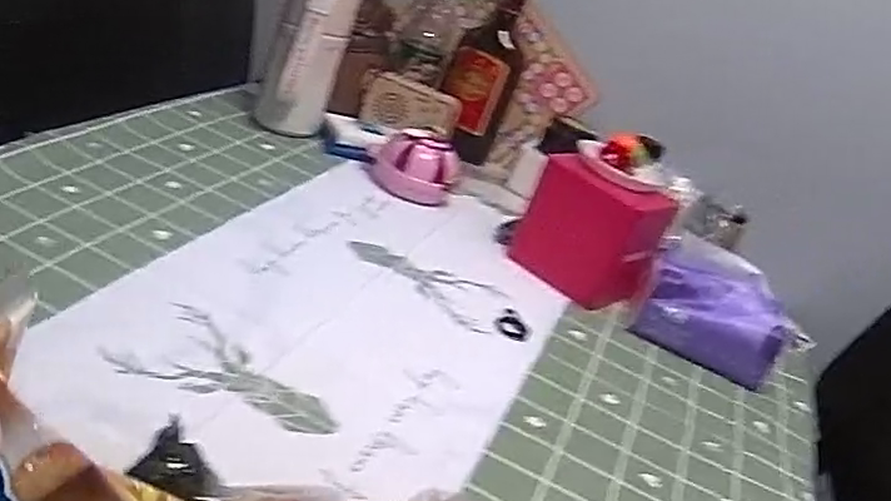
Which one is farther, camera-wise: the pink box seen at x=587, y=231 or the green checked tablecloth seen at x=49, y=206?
I'd go with the pink box.

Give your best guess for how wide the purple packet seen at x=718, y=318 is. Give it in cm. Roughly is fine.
Best guess: 15 cm.

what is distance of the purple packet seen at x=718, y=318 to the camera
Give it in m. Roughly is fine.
It's roughly 0.89 m from the lens.

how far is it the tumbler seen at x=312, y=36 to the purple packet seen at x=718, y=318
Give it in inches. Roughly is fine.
About 21 in.

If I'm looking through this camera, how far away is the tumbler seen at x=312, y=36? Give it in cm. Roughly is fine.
I'd say 98 cm.

